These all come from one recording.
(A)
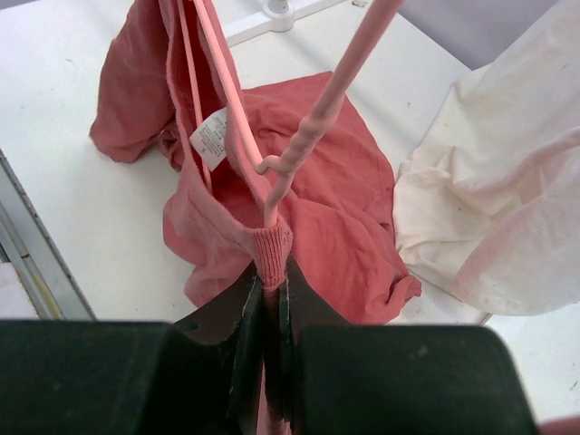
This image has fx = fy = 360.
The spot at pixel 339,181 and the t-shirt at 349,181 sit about 14 millimeters from each other.
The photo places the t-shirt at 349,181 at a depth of 473 millimeters.
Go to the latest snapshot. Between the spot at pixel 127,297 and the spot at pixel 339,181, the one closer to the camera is the spot at pixel 127,297.
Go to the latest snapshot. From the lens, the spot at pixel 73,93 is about 498 millimeters away.
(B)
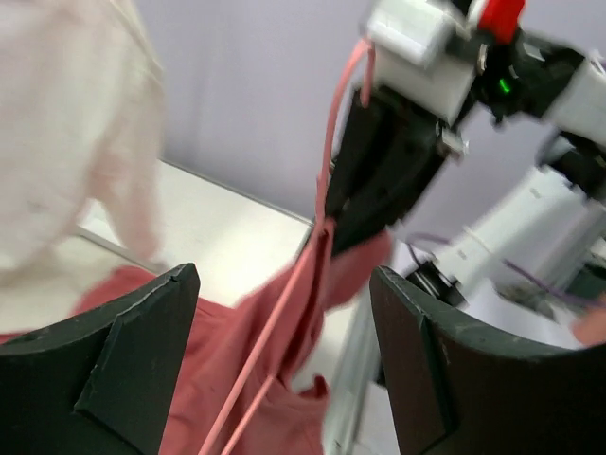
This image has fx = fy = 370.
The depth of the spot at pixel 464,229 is 781 millimeters.
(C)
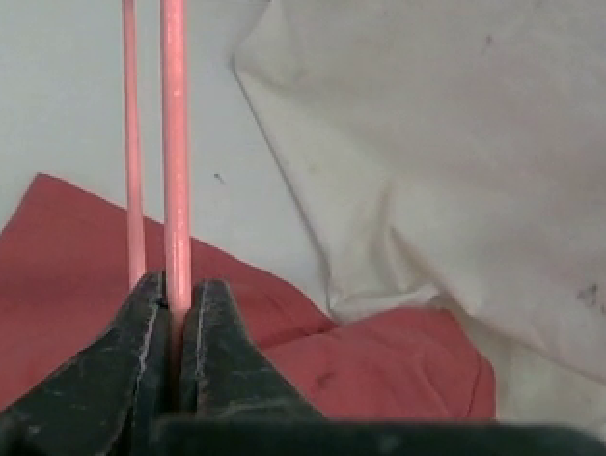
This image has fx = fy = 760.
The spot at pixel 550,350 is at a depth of 455 millimeters.
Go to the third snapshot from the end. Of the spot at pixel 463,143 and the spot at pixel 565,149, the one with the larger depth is the spot at pixel 463,143.
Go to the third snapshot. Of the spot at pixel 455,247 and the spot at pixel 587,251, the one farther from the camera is the spot at pixel 455,247.
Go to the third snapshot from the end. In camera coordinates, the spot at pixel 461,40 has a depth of 635 millimeters.
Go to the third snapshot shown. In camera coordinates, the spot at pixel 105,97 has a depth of 568 millimeters.
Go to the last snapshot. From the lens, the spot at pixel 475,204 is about 520 millimeters away.
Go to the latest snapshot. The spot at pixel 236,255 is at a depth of 544 millimeters.
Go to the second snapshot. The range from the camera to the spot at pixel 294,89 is 753 millimeters.
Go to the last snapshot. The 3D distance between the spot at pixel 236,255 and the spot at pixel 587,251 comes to 231 millimeters.
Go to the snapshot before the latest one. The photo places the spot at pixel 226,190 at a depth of 828 millimeters.
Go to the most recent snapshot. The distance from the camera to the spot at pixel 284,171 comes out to 574 millimeters.
